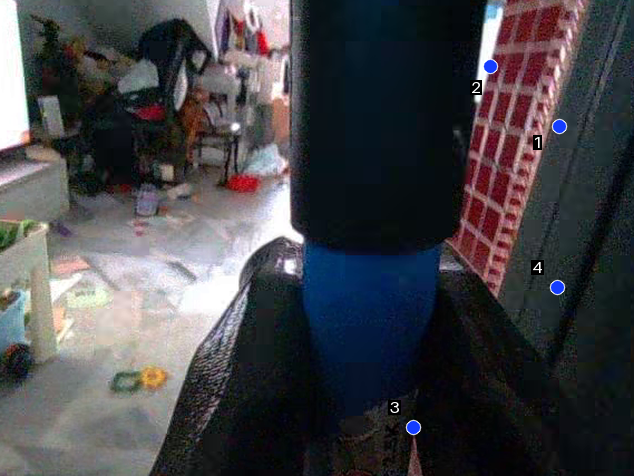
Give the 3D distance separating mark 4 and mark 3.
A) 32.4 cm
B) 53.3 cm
B) 53.3 cm
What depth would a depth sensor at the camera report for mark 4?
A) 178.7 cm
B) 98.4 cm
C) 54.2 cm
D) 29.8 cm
C) 54.2 cm
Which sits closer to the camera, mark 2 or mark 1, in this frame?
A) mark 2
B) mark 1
B) mark 1
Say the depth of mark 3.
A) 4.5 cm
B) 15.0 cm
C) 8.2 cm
C) 8.2 cm
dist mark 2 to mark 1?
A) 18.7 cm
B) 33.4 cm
A) 18.7 cm
